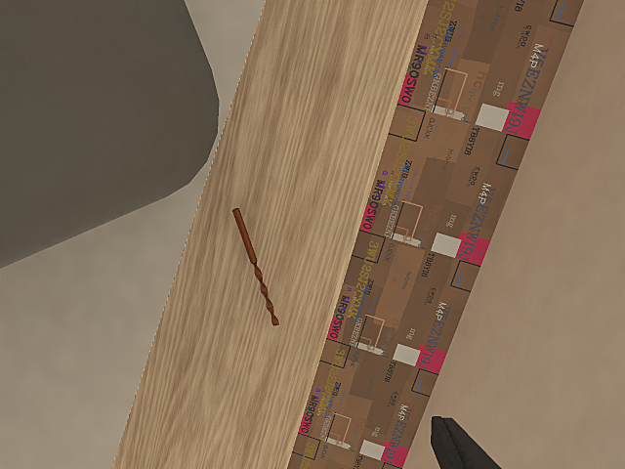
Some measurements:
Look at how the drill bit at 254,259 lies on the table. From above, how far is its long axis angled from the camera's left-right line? ~72°.
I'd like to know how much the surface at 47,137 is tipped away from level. ~90°.
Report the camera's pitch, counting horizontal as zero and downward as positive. ~72°.
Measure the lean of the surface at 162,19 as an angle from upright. ~0°.
